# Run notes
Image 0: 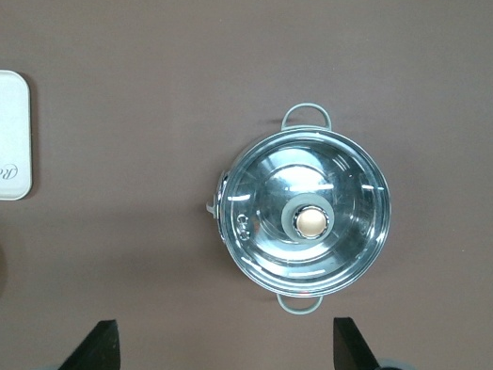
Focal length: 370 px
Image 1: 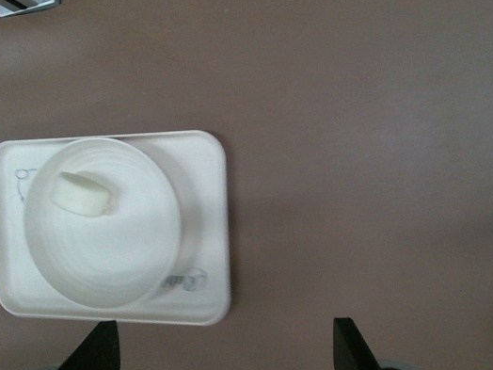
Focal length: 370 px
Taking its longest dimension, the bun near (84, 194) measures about 61 millimeters.
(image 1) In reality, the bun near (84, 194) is 41 millimeters wide.
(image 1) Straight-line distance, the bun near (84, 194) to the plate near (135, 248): 85 millimeters.
